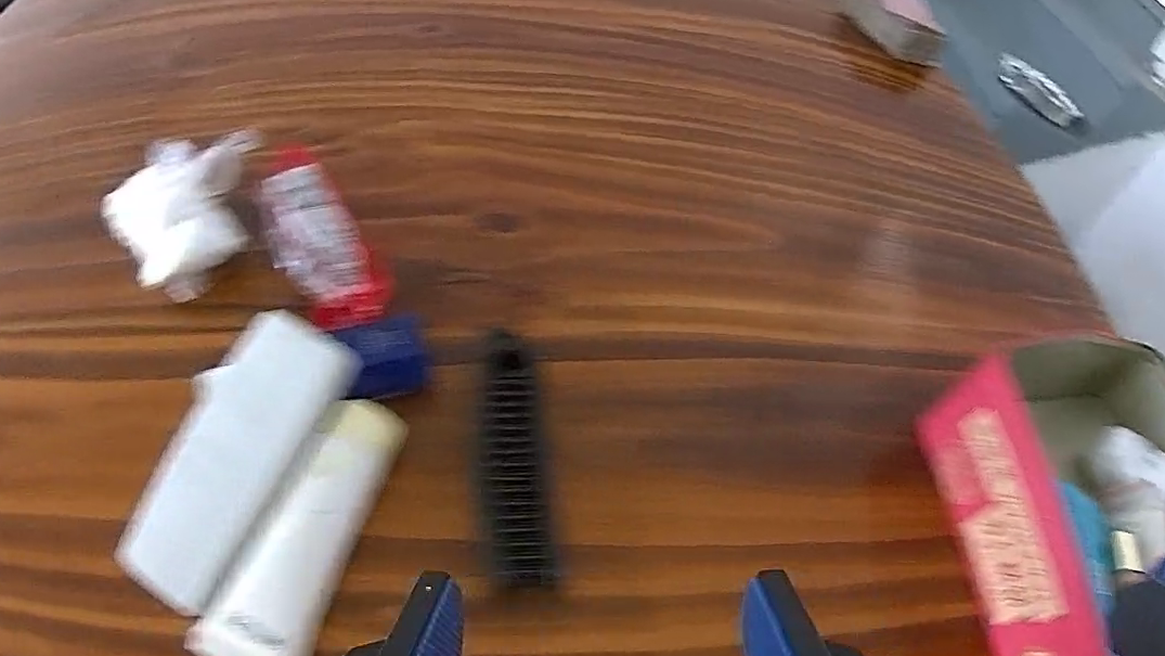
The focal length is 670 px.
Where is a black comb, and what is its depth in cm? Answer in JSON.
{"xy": [517, 461], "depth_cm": 22.7}
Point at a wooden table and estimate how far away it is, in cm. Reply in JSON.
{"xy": [609, 69], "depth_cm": 39.2}
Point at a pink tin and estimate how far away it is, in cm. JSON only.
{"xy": [1008, 515], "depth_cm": 23.3}
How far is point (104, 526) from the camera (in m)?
0.196
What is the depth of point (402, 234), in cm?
28.8
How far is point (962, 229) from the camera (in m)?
0.387
